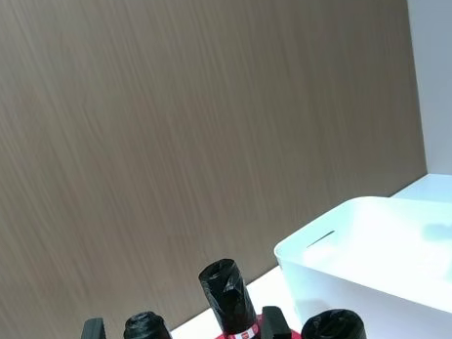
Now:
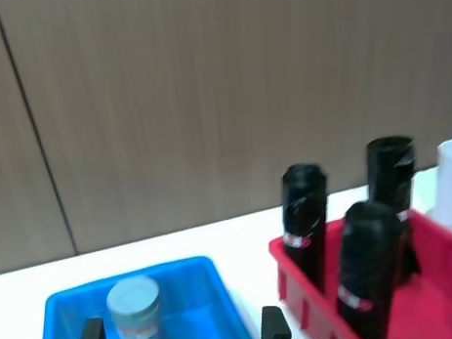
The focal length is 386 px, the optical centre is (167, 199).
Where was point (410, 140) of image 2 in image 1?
[233, 261]
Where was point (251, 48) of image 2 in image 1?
[90, 201]
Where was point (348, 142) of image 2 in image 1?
[212, 254]
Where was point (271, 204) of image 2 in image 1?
hidden
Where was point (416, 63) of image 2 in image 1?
[244, 175]
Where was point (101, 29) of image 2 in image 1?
out of view
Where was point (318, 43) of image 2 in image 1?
[152, 181]
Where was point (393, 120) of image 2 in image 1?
[245, 224]
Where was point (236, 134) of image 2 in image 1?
[101, 279]
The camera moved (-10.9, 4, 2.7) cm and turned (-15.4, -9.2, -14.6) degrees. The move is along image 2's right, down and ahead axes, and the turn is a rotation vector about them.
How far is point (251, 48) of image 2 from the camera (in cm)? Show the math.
In image 1: (90, 201)
Lens distortion: small
Without the rotation = (90, 201) rotated by (15.4, 9.2, 14.6) degrees = (166, 84)
Parallax in x = 166 - 251 = -85 px
Pixels from centre = 166 - 167 = -1 px
Depth = (focal length * move right - pixels from centre * move ahead) / parallax = (386 * (-10.9) - (-1) * 2.7) / (-85) = (-4207.4 - (-2.7)) / (-85) = -4204.7 / (-85) = 49.5 cm
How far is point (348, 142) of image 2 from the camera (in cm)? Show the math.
In image 1: (212, 254)
Lens distortion: small
Without the rotation = (212, 254) rotated by (15.4, 9.2, 14.6) degrees = (273, 169)
Parallax in x = 273 - 348 = -75 px
Pixels from centre = 273 - 167 = 106 px
Depth = (focal length * move right - pixels from centre * move ahead) / parallax = (386 * (-10.9) - 106 * 2.7) / (-75) = (-4207.4 - 286.2) / (-75) = -4493.6 / (-75) = 59.9 cm
